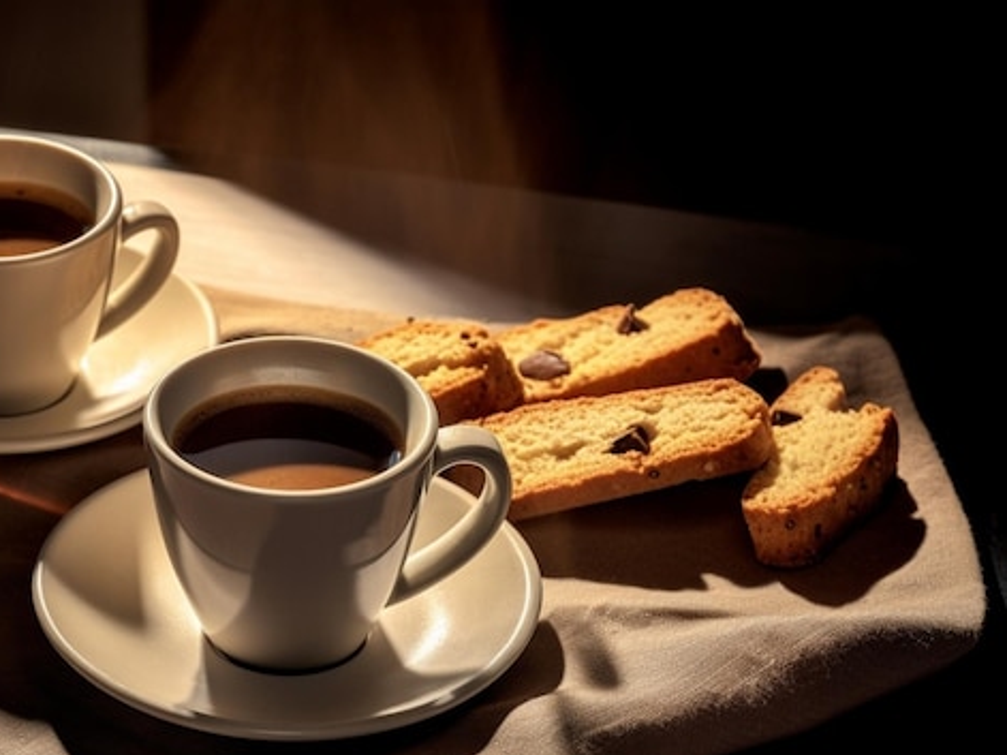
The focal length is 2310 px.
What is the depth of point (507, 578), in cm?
60.3
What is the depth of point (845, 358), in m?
0.740
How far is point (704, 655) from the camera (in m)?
0.601
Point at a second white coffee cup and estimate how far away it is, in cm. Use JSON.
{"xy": [7, 266], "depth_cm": 64.0}
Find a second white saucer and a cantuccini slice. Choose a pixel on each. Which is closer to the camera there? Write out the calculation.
Second white saucer: at (217, 694), depth ≈ 56.8 cm
Cantuccini slice: at (629, 443), depth ≈ 66.9 cm
Compare the depths: 56.8 < 66.9
Closer: second white saucer
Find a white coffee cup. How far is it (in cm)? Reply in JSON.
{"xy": [308, 533], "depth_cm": 54.7}
